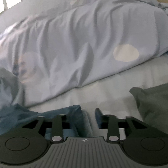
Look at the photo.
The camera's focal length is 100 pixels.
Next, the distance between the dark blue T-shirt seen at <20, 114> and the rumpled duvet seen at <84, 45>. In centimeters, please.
approx. 31.8 centimeters
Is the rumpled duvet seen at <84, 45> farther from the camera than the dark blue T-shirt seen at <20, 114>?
yes
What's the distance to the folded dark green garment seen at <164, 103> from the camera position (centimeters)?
approx. 13.1 centimeters
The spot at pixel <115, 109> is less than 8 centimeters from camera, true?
no
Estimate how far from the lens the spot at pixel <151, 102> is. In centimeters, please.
approx. 14.0 centimeters
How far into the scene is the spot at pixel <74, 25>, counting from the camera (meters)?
approx. 0.362 meters
